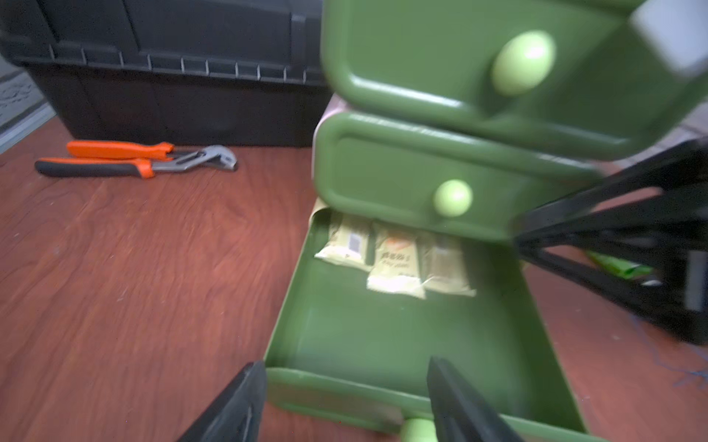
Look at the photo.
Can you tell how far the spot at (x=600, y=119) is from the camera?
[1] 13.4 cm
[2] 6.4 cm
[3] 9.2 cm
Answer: 1
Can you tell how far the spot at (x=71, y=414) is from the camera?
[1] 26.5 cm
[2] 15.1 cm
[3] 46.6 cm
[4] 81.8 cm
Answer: 2
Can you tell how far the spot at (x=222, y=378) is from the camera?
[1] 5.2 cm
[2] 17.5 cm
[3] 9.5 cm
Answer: 2
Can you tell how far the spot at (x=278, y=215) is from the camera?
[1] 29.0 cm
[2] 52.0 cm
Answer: 1
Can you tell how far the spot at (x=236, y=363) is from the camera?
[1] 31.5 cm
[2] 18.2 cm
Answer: 2
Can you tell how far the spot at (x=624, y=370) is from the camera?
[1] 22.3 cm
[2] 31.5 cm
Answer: 1
